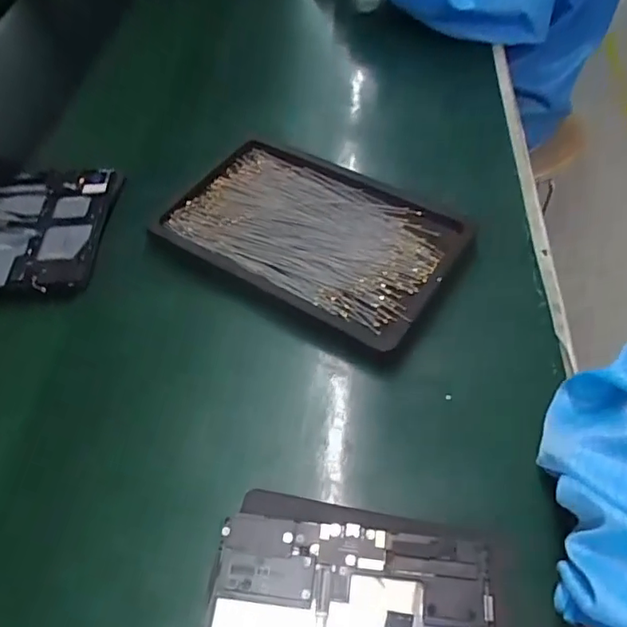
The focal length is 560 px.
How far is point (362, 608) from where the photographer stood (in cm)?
29.6

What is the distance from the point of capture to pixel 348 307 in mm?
428

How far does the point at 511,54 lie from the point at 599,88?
286 millimetres

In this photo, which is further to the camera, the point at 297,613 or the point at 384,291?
the point at 384,291

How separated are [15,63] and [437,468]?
1.334 metres

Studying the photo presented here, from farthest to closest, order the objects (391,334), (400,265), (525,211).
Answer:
(525,211) → (400,265) → (391,334)

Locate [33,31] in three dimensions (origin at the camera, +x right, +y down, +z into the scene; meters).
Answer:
(-0.567, -0.572, 1.141)

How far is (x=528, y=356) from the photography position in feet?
1.341

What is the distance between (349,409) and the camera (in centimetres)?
39.1

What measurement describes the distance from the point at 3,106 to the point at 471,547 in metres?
1.515

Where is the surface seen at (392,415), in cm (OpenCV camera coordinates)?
(5.5, 7.0, 38.7)

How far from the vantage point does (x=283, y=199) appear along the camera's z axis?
0.494 m

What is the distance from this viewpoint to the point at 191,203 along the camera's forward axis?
1.672ft

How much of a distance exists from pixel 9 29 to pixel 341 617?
1324 millimetres

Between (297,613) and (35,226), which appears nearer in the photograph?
(297,613)

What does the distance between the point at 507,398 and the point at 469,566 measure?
128mm

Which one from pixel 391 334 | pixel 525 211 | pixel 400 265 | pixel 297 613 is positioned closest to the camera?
pixel 297 613

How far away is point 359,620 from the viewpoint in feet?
0.959

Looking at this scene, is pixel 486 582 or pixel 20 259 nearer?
pixel 486 582

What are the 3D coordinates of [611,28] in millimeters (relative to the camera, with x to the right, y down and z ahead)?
(433, -414, 817)

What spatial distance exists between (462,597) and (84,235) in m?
0.406

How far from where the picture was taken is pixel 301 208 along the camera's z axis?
1.590 ft

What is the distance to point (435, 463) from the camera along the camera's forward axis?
37.0cm
